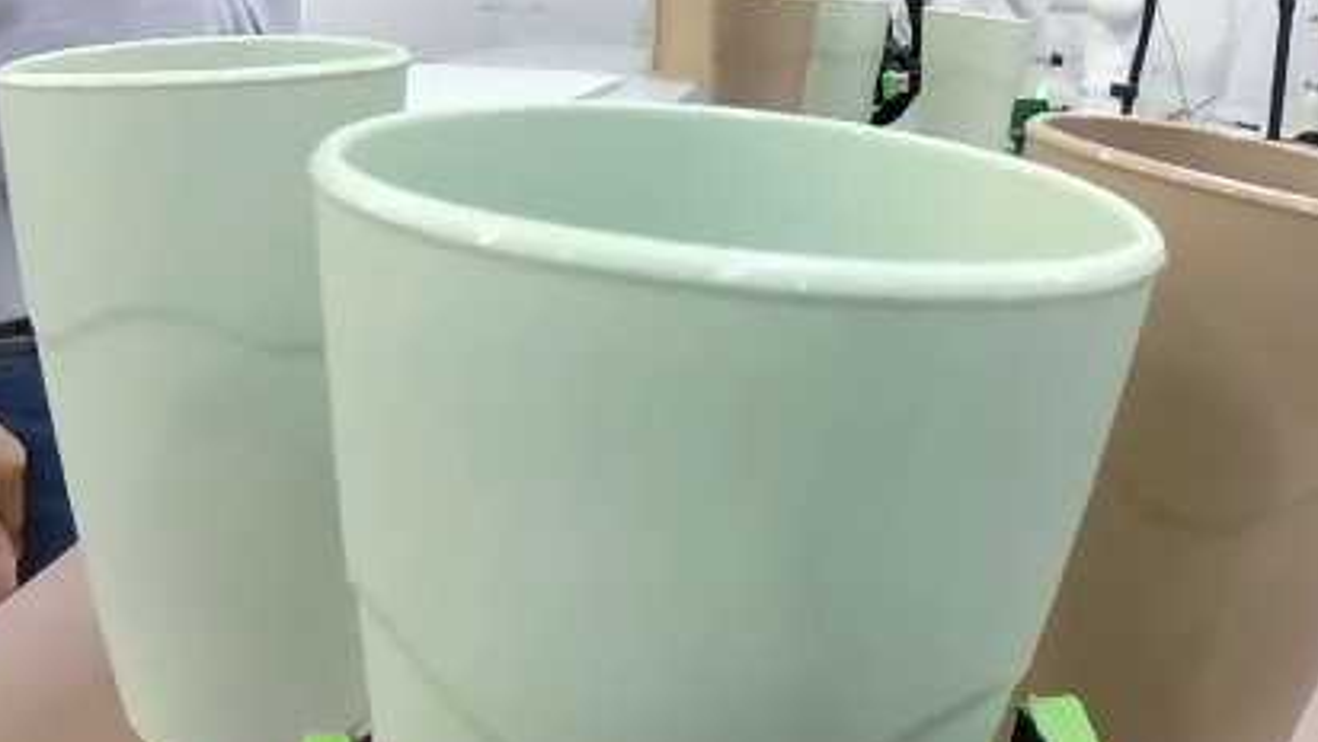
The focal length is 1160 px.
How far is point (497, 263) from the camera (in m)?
0.070
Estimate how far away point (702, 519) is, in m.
0.074
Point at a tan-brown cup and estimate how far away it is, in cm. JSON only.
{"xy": [1313, 295], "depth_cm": 14.0}
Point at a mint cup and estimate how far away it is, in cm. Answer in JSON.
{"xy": [727, 401], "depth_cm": 7.0}
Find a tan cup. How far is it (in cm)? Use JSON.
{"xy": [801, 55], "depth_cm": 86.7}
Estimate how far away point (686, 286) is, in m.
0.067
